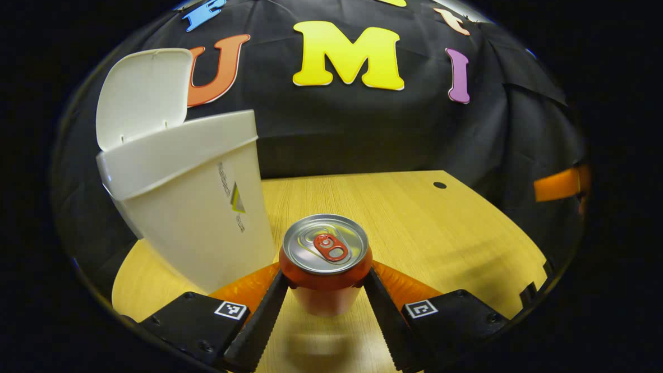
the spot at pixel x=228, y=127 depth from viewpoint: 16.0 centimeters
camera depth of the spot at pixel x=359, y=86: 45.0 centimeters
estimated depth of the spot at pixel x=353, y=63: 40.8 centimeters
